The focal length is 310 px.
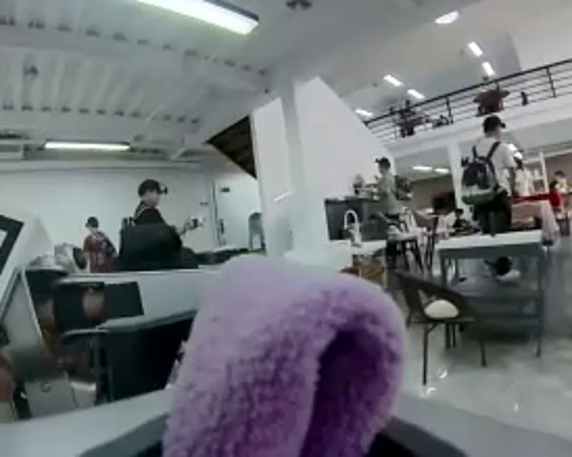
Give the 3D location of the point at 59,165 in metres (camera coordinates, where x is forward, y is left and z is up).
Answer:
(4.495, 3.738, 1.032)

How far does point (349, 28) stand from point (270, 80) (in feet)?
4.006

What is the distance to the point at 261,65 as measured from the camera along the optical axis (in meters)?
3.488

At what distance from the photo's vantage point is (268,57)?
10.831 ft

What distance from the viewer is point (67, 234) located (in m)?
4.583

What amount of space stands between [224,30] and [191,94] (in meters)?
1.420

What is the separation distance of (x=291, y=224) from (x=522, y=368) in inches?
127.26

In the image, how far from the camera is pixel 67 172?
458.0 centimetres

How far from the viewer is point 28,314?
5.62 inches

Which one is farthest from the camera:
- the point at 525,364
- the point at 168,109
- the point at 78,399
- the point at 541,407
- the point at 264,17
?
the point at 168,109

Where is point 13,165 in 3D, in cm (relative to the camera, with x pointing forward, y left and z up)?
(403.5, 433.0, 99.2)

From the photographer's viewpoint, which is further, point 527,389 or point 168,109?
point 168,109

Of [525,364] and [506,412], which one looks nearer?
[506,412]

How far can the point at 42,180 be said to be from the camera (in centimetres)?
435.1

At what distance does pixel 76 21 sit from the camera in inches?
81.42

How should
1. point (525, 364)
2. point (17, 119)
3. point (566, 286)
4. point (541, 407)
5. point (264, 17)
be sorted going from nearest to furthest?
point (541, 407)
point (525, 364)
point (566, 286)
point (264, 17)
point (17, 119)

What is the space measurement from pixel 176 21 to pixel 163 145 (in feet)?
10.019

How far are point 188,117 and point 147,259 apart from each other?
3784 mm

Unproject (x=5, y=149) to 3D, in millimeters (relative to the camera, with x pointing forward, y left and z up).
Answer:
(3865, 4375, 1234)

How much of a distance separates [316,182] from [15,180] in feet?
15.409

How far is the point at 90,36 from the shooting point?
2.292 m

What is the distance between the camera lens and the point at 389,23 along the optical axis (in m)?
2.518

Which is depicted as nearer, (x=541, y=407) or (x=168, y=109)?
(x=541, y=407)
